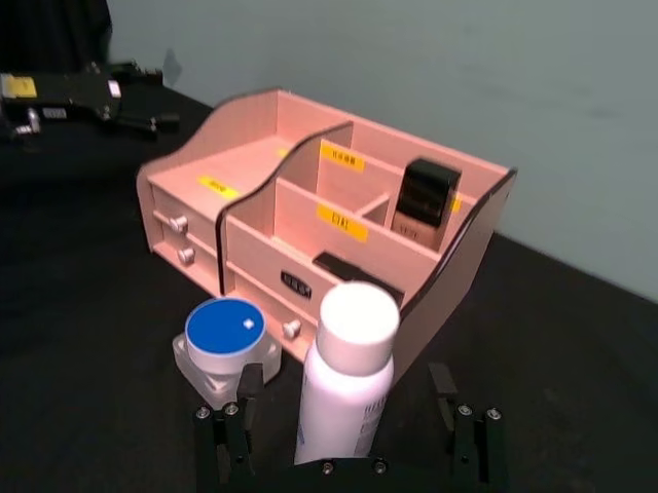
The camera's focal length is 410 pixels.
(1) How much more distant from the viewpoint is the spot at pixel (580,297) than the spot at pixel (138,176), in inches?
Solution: Roughly 2.5 in farther from the camera.
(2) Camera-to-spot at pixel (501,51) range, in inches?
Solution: The camera is 17.8 in from the spot at pixel (501,51).
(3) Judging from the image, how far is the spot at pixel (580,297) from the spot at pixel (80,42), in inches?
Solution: About 41.7 in, straight-line.
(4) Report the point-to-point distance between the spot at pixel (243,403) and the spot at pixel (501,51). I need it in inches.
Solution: That's roughly 18.7 in.
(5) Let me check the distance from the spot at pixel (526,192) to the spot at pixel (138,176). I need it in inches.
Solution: About 17.5 in apart.
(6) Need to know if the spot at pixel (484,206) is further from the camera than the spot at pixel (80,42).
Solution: nope
